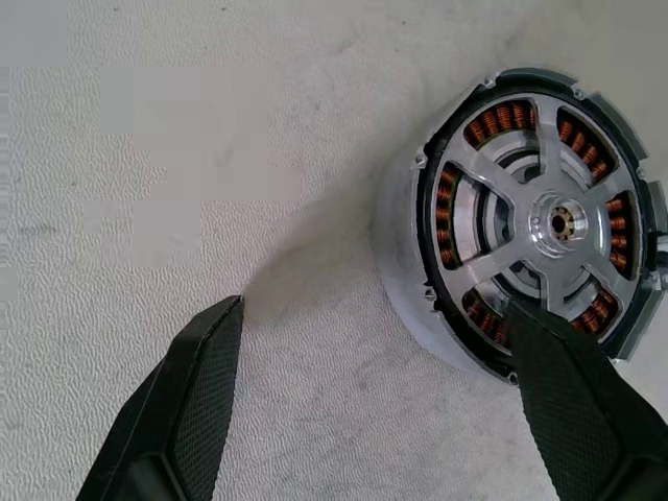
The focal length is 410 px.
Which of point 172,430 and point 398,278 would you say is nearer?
point 172,430

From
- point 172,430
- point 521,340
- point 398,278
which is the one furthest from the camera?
point 398,278

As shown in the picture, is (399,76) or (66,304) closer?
(66,304)

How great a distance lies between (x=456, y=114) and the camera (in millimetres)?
113

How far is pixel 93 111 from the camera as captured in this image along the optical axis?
4.14 inches

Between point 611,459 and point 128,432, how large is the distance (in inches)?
2.92

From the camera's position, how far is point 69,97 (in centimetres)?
10.4

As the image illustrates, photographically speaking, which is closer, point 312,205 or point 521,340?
point 521,340

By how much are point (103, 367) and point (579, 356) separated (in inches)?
4.08

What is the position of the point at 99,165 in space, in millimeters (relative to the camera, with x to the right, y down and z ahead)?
(-59, -21, 104)

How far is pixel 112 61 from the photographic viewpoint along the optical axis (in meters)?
0.11

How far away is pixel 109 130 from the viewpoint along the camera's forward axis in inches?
4.16

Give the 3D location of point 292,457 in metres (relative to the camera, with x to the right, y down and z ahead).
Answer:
(-0.011, 0.058, 0.114)

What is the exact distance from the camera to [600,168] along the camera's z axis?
0.416 ft

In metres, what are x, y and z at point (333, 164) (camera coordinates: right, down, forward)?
(0.001, -0.025, 0.125)

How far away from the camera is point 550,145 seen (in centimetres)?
11.9

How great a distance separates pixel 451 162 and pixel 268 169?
0.166 ft

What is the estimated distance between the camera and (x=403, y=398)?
0.415 feet

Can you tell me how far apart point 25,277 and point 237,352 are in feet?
0.17

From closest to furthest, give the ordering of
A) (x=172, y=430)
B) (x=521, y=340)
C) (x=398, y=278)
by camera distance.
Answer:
1. (x=172, y=430)
2. (x=521, y=340)
3. (x=398, y=278)

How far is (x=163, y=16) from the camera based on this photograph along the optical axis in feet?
0.37

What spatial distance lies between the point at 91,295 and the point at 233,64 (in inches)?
2.91

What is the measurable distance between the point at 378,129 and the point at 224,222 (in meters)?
0.06
